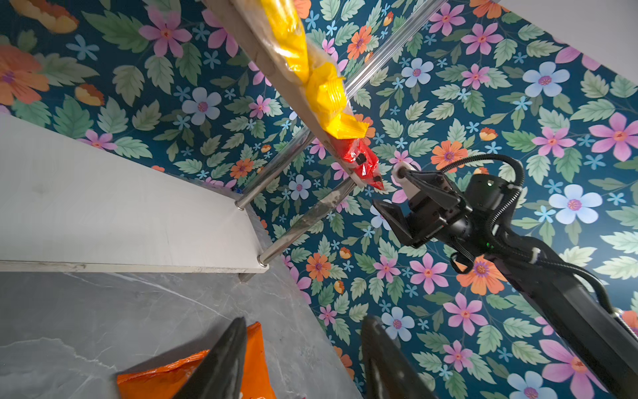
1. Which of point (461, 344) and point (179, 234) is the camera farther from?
point (461, 344)
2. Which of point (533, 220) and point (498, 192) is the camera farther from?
point (533, 220)
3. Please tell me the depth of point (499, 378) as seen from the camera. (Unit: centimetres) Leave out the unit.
56.7
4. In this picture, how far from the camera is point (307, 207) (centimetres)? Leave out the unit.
81.2
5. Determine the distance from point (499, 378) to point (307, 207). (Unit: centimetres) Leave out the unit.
68.3
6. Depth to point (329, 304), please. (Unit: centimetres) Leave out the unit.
76.4
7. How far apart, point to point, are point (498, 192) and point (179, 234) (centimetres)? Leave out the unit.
52.1
